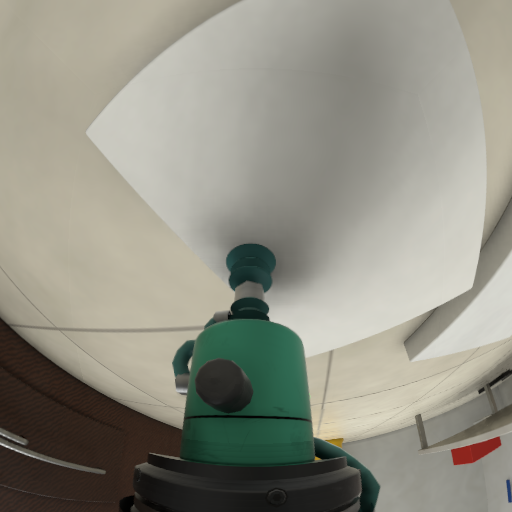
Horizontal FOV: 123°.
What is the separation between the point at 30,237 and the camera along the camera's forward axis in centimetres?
16.6

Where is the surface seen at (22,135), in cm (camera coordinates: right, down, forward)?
(-17.8, -9.2, 10.2)

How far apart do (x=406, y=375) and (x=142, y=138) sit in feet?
1.954

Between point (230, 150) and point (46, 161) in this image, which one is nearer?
point (230, 150)

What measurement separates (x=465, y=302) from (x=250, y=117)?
280 millimetres

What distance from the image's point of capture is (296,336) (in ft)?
0.243

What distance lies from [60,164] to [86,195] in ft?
0.108

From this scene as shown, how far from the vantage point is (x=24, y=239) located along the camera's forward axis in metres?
0.167

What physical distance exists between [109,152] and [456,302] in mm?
331

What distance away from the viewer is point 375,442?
2.207 metres

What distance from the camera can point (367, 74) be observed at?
2.37 inches

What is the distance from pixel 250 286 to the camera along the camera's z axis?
99 mm

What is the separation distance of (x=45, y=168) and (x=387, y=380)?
63.4 centimetres

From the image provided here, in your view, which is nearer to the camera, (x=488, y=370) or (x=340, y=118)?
(x=340, y=118)

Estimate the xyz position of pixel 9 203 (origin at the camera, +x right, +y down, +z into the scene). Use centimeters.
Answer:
(-23.8, -5.1, 13.8)

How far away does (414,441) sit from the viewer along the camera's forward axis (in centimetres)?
201.2

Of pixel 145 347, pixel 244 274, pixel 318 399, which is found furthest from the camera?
pixel 318 399

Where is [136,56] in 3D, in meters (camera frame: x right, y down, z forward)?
(-0.065, -0.109, 0.087)

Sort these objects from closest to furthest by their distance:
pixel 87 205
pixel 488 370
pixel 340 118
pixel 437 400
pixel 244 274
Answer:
pixel 340 118 → pixel 244 274 → pixel 87 205 → pixel 488 370 → pixel 437 400

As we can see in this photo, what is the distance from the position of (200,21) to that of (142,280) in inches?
8.01

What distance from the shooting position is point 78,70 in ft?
0.277

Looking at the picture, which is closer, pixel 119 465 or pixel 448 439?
pixel 119 465

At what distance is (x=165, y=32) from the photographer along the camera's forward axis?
80 mm
